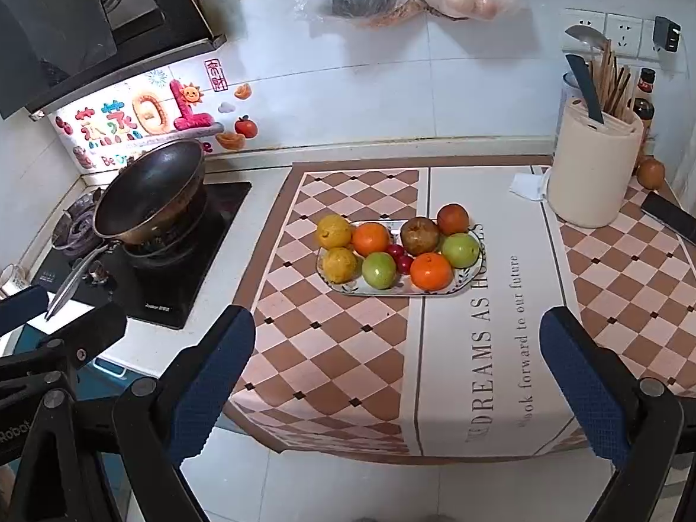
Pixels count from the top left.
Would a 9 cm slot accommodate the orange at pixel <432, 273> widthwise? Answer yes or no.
Yes
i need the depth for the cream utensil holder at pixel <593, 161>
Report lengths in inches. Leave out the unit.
20.7
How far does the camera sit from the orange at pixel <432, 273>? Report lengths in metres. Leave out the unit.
0.530
